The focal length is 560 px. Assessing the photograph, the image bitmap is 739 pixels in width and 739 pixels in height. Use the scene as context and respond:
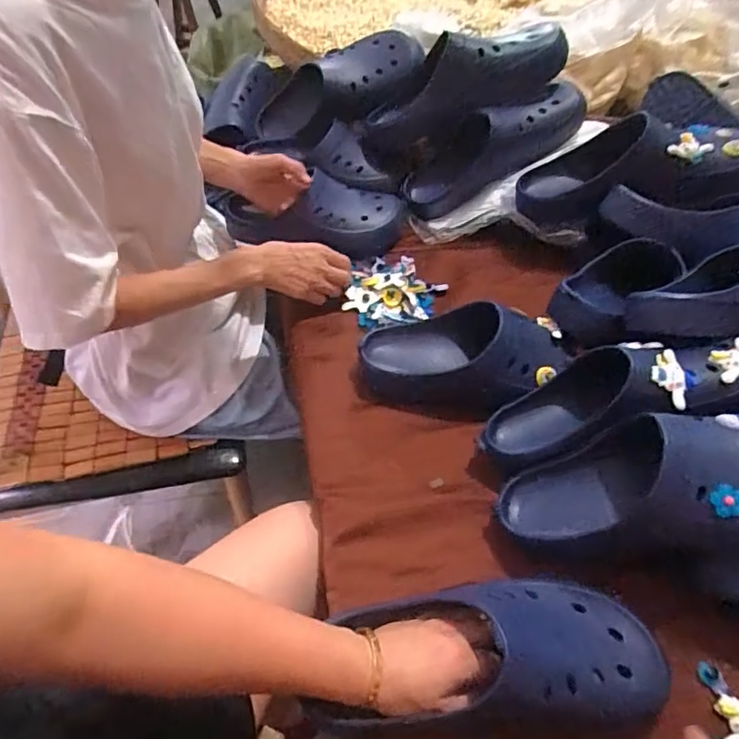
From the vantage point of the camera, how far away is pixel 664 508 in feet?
1.502

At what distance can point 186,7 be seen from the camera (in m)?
2.370

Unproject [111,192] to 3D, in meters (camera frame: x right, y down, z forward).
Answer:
(-0.336, -0.230, 0.725)

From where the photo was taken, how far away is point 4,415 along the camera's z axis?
860mm

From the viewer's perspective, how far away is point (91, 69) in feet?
1.755

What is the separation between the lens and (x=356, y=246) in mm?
836

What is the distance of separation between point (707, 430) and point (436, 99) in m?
0.629

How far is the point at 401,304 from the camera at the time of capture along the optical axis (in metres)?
0.736

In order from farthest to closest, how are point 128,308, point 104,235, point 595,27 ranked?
point 595,27, point 128,308, point 104,235

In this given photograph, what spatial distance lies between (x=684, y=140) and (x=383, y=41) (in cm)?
47.8

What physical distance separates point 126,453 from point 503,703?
61.9cm

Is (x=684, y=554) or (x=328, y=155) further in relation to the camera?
(x=328, y=155)

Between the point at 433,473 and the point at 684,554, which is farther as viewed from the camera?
the point at 433,473

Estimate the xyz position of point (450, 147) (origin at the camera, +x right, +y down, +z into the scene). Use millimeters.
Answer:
(126, -345, 865)

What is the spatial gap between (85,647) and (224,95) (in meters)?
0.991

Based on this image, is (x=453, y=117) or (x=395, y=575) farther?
(x=453, y=117)

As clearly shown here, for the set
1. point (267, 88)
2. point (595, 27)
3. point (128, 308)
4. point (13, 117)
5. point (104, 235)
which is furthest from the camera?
point (267, 88)

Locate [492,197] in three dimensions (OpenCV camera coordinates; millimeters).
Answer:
(185, -259, 837)

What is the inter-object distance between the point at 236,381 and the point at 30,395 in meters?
0.352

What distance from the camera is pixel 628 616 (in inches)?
17.80

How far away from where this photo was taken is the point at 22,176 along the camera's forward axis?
0.484 m

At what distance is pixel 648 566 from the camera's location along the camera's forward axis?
488 millimetres

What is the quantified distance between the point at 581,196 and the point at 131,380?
2.210 ft
